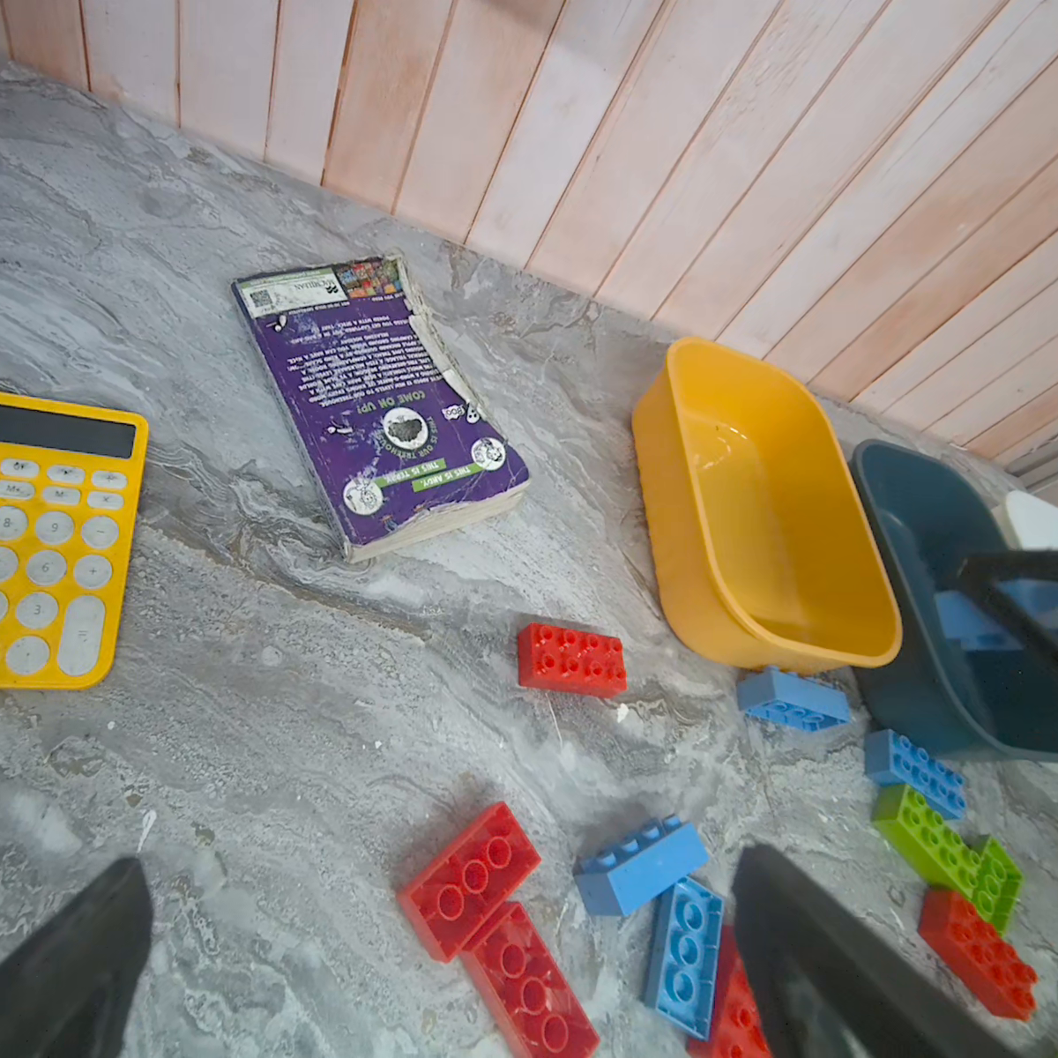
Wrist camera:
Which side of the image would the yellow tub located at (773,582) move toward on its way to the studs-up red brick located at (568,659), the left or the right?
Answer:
Left
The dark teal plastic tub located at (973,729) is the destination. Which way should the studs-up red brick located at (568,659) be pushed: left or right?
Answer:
Right
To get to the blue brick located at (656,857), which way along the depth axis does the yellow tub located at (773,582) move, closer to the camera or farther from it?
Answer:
Closer
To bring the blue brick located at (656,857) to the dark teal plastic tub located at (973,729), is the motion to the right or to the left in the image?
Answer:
Right
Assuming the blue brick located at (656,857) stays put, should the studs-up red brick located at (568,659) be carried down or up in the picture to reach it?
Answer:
Down
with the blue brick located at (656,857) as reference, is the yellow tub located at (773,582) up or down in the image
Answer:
Up
